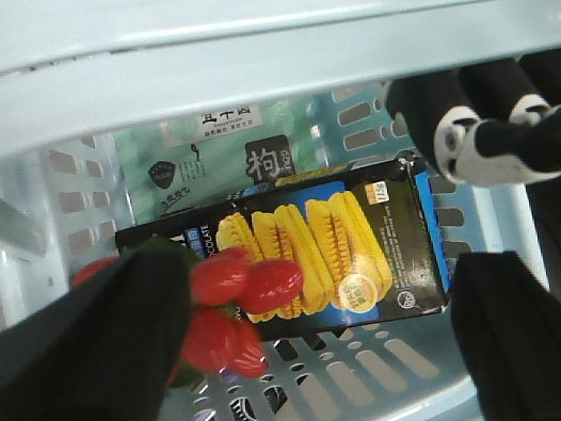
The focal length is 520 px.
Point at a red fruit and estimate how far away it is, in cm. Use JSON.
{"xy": [219, 276], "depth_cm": 25.8}
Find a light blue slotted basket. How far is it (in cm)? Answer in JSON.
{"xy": [112, 49], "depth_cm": 12.2}
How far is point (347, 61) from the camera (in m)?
0.14
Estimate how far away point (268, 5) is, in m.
0.13
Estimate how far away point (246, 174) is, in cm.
35.7
